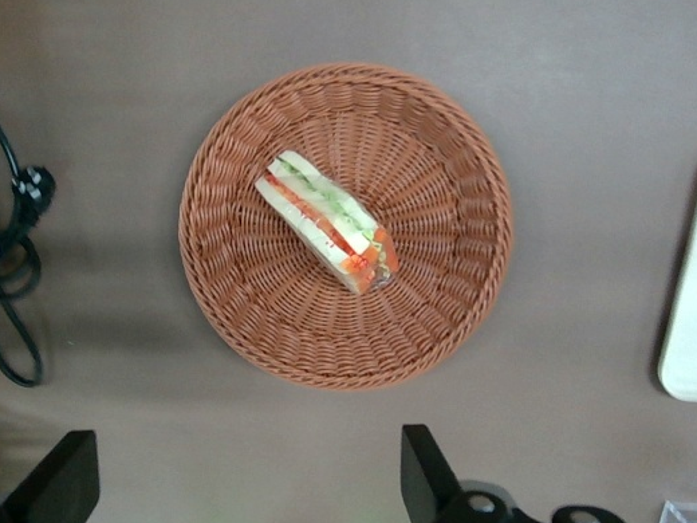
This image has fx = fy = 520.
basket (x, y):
(278, 291)
